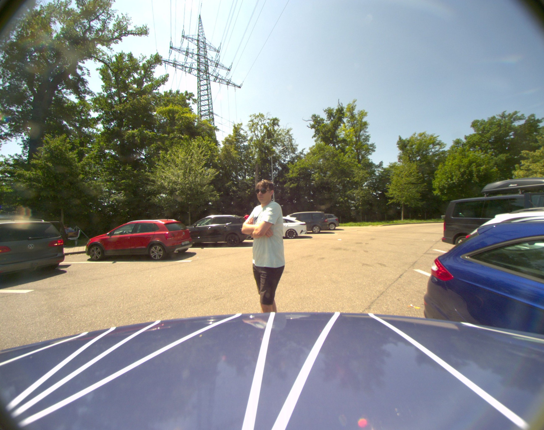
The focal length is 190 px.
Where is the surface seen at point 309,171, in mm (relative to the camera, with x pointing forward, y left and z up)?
(30901, -5842, 7304)

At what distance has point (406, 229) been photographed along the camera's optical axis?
1678 centimetres

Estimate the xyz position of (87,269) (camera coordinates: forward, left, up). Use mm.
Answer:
(6510, 6319, -1786)

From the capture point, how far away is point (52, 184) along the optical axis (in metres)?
11.0

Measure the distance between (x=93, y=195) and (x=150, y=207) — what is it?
7.78 m

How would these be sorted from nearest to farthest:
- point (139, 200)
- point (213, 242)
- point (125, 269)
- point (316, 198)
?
1. point (125, 269)
2. point (213, 242)
3. point (139, 200)
4. point (316, 198)

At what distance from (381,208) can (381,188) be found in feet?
11.9

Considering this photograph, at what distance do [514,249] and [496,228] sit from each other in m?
3.20

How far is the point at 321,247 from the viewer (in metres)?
9.42

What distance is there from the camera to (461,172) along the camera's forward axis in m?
24.2

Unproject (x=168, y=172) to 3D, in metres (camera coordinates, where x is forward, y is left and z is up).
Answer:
(18.01, 9.84, 4.25)

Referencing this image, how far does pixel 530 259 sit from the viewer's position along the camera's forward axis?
1272mm

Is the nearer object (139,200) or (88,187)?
(88,187)

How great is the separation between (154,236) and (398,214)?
1664 inches

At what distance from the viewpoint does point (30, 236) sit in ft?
18.0

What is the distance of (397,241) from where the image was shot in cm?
1054

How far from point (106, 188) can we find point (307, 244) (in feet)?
77.6

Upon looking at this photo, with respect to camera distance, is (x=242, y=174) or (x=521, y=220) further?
(x=242, y=174)

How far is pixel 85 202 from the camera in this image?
13.3 meters

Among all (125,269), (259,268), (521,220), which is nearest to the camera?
(259,268)

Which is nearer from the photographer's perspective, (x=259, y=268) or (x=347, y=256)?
(x=259, y=268)

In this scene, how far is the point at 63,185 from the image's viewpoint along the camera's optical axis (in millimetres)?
11272

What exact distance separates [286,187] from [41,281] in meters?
23.1
